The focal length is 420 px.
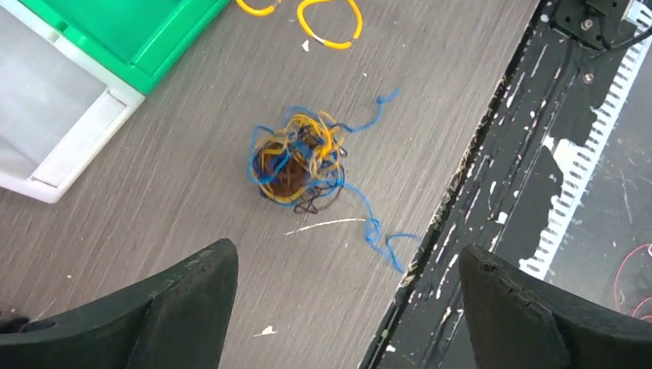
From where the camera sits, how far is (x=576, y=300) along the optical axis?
0.281 ft

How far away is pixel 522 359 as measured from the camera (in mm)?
89

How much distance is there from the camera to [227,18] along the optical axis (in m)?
0.408

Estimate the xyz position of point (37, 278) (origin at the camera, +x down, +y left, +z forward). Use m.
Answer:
(0.086, 0.262, 0.396)

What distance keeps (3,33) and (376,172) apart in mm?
357

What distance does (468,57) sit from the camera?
427 millimetres

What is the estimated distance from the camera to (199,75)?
40.6 centimetres

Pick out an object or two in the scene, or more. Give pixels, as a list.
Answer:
- blue strand (369, 225)

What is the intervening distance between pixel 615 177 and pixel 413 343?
284mm

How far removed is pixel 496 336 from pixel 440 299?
13.38 inches

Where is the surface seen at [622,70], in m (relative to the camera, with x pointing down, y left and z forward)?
(-0.125, -0.323, 0.439)

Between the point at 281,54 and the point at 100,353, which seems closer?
the point at 100,353

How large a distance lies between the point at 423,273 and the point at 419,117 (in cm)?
15.9

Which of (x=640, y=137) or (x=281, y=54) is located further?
(x=640, y=137)

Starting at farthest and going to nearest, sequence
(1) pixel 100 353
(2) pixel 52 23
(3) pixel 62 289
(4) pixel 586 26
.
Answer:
(4) pixel 586 26, (3) pixel 62 289, (2) pixel 52 23, (1) pixel 100 353

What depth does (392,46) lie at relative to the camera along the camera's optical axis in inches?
16.58

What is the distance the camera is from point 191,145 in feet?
1.332

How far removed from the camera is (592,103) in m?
0.435
